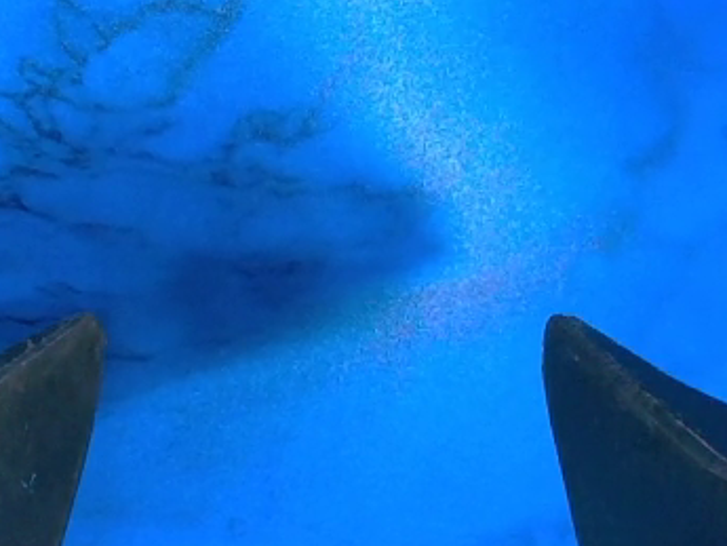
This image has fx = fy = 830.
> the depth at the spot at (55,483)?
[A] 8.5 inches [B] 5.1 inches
[B] 5.1 inches
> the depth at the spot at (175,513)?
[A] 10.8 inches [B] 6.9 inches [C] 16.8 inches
[B] 6.9 inches
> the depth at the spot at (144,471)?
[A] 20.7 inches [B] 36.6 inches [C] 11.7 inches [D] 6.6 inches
[D] 6.6 inches
